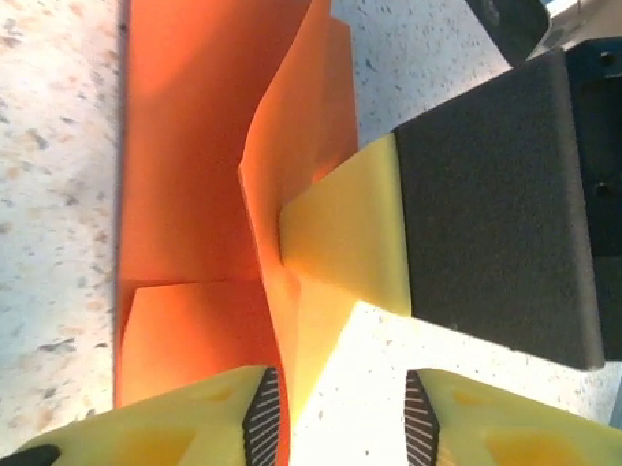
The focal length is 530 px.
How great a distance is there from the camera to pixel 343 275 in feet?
0.361

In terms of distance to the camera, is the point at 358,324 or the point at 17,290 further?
the point at 358,324

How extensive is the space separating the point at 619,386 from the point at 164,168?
16.07 inches

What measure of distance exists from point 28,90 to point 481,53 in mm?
247

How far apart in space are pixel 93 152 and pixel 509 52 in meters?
0.128

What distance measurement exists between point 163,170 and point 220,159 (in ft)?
0.062

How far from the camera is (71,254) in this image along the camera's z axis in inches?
4.63

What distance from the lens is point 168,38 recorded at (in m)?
0.139

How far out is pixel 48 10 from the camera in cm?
11.8

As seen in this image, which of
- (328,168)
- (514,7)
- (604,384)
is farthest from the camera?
(604,384)

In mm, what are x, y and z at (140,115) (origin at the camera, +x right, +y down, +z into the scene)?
(-42, -29, 131)

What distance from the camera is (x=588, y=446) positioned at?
6.4cm

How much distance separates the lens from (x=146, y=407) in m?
0.076

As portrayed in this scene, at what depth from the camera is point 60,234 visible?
11.6 cm

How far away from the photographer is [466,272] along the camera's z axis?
0.097 metres

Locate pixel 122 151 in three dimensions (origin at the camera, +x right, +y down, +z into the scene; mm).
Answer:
(-45, -20, 128)

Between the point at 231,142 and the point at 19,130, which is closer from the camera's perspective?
the point at 19,130

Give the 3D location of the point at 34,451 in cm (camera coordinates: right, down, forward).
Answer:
(-3.3, 2.6, 6.6)

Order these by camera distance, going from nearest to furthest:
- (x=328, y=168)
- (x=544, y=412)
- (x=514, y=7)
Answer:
(x=544, y=412)
(x=514, y=7)
(x=328, y=168)

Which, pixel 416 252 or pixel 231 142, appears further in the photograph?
pixel 231 142

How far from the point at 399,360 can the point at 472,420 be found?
5.21 inches

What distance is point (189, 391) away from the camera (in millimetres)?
81

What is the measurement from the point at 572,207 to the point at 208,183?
9.1 centimetres
